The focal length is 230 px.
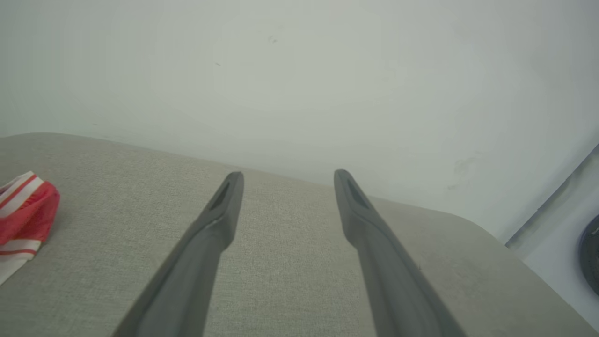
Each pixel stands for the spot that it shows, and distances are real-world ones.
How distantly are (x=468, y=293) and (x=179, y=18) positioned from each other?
748mm

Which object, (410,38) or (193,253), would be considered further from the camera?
(410,38)

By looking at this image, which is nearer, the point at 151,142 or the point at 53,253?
the point at 53,253

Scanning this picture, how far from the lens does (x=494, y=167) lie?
0.795 m

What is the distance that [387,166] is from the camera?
73.0 centimetres

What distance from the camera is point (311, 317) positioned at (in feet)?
0.774

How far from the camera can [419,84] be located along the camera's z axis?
0.620m

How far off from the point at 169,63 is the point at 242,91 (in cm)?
17.4

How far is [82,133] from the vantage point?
0.562 metres

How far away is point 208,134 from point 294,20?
348 mm

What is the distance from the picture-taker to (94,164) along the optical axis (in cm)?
33.5

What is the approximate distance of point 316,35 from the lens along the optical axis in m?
0.532

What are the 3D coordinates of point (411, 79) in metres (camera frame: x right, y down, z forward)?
(0.305, -0.219, 0.611)

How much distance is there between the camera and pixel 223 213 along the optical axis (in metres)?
0.081

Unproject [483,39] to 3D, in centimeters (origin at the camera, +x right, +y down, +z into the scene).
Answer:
(49.8, -32.6, 58.8)

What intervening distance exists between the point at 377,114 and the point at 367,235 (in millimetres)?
625

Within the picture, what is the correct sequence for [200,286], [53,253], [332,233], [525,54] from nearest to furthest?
[200,286] < [53,253] < [332,233] < [525,54]

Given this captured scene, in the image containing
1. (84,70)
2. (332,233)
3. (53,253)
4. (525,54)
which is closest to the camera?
(53,253)

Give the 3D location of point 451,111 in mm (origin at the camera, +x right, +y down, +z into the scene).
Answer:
(458, -147, 671)

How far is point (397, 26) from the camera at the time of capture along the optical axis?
0.548 meters

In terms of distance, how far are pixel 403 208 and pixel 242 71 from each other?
51.1 centimetres

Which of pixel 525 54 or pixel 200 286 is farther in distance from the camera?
pixel 525 54

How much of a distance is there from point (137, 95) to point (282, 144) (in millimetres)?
376
